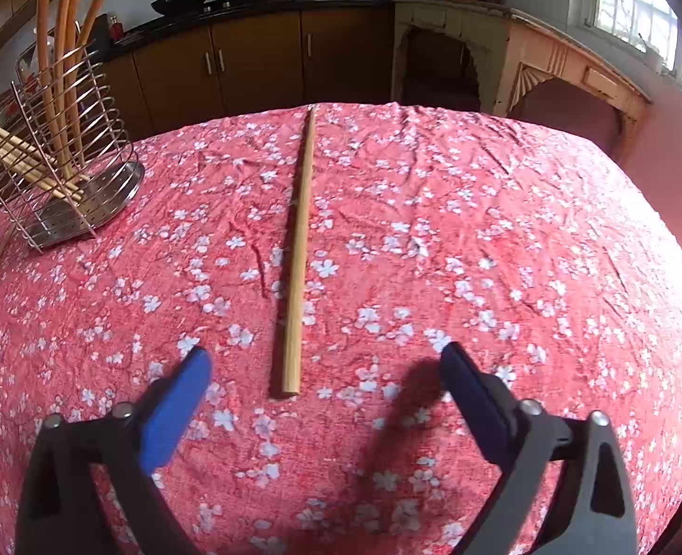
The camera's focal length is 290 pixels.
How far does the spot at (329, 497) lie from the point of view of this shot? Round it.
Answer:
8cm
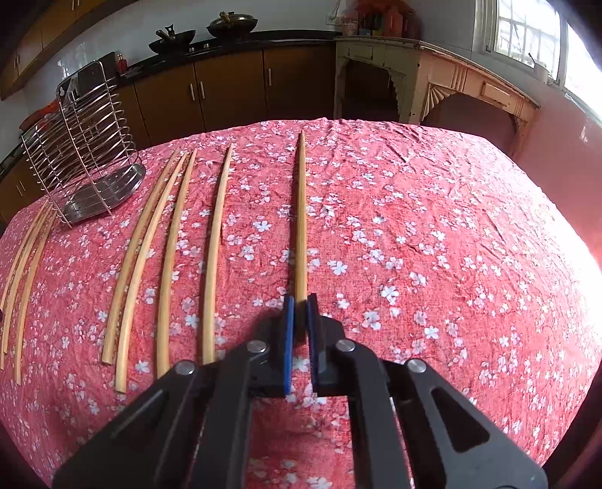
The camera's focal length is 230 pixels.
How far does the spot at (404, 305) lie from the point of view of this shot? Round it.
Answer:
13cm
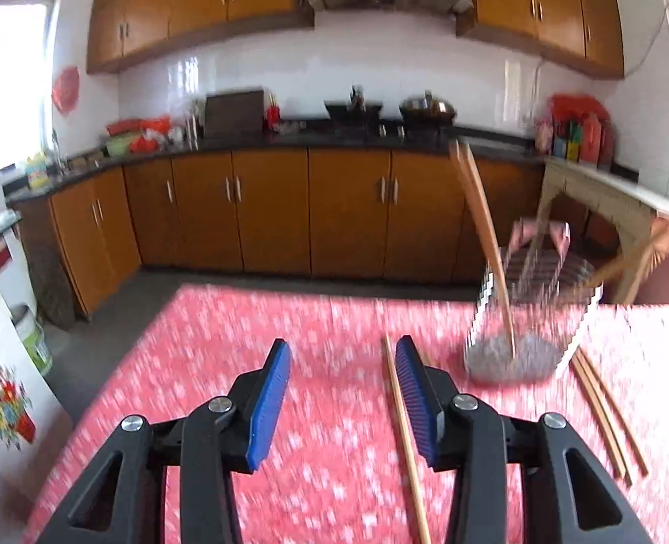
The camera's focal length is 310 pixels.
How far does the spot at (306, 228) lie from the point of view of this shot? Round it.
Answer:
152cm
